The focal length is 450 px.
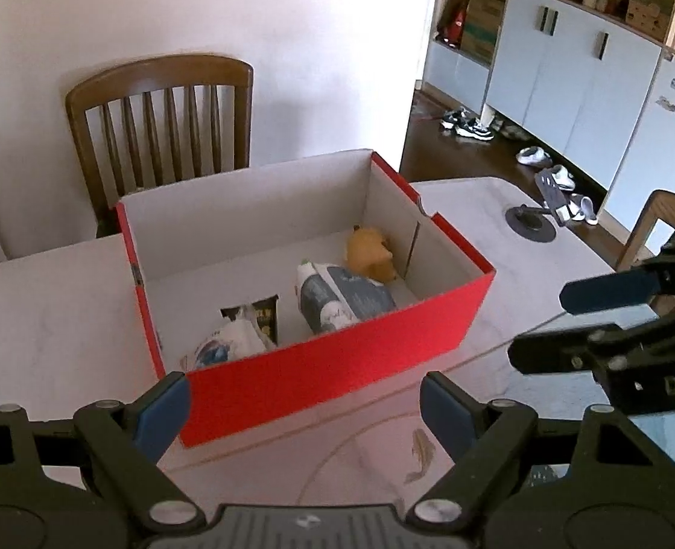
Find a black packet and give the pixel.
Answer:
(266, 319)

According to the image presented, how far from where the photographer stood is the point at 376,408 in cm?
38.3

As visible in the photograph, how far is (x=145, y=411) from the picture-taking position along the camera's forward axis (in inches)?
3.96

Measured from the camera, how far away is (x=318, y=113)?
124.9 cm

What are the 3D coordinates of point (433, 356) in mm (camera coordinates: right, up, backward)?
(93, -78, -424)

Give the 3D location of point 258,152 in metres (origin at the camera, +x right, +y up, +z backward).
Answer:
(-0.224, 0.350, -1.248)

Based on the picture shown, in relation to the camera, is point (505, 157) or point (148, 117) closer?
point (148, 117)

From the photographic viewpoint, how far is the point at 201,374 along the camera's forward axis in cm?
26.7

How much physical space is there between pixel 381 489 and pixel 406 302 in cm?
20.9

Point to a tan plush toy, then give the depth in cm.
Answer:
(371, 256), 45.7 cm

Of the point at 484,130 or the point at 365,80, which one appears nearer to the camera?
the point at 365,80

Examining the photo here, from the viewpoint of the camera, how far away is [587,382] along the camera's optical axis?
16.73 inches

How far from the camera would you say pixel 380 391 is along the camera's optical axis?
397mm

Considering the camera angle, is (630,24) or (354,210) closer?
(354,210)

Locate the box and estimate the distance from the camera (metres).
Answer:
(311, 388), 0.348 metres

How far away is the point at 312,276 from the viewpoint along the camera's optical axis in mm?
396

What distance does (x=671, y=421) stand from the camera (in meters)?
0.390

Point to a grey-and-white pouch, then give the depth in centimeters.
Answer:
(341, 298), 37.7 centimeters

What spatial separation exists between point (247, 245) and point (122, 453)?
43.1 cm

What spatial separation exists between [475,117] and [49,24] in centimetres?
236.3

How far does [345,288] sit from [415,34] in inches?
43.42
